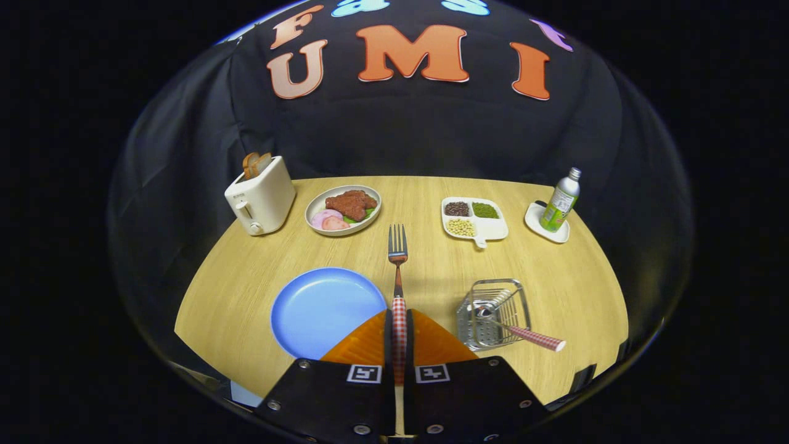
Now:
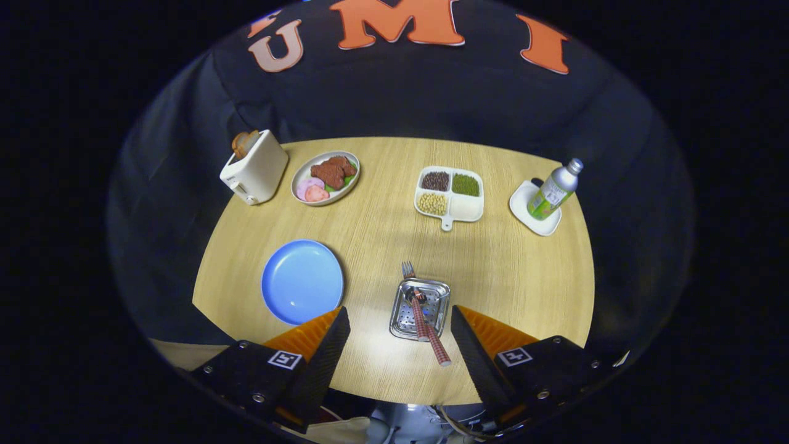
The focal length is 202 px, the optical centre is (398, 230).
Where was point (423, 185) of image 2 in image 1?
[447, 213]
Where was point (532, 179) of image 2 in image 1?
[536, 201]
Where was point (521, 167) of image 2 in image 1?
[523, 193]
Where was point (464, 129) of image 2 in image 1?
[467, 167]
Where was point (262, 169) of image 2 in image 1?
[275, 193]
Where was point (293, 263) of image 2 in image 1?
[313, 293]
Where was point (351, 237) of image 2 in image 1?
[383, 264]
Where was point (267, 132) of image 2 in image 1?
[280, 158]
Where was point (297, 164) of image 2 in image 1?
[307, 197]
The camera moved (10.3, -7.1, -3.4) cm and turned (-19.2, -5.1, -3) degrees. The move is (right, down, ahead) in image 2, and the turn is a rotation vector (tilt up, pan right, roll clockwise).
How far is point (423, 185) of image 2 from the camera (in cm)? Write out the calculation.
In image 1: (447, 213)
Lens distortion: too large to triangulate
Depth by eye ≈ 44.4 cm
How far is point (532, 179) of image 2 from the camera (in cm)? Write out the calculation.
In image 1: (536, 201)
Lens distortion: too large to triangulate
Depth by eye ≈ 43.5 cm
